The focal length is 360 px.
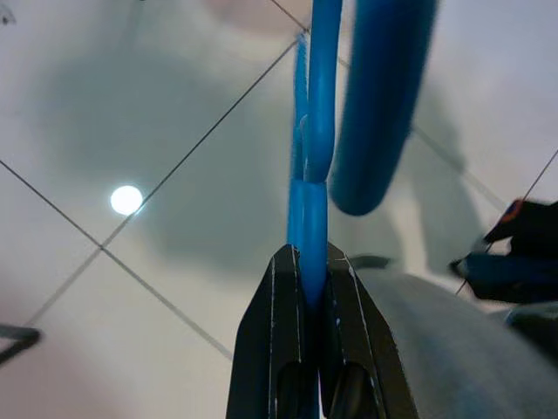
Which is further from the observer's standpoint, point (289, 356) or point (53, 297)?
point (53, 297)

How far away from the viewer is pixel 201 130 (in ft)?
2.481

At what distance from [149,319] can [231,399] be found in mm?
715

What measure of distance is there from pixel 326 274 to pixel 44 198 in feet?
2.669

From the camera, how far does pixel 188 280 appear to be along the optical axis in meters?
0.712

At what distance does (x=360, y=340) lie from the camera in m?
0.068

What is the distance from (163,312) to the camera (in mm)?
704

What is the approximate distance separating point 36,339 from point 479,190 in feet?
3.134

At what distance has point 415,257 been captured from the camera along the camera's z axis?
0.731 meters

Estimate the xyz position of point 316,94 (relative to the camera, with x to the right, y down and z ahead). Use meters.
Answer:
(0.008, -0.026, 0.081)

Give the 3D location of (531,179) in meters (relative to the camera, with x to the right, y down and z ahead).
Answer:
(0.545, -0.064, 0.772)

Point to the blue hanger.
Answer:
[313, 130]

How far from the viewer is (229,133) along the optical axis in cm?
75.5

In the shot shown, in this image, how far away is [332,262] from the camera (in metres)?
0.085

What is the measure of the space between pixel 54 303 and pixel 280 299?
78.9 cm

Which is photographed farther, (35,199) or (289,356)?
(35,199)

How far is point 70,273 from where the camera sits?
705 millimetres
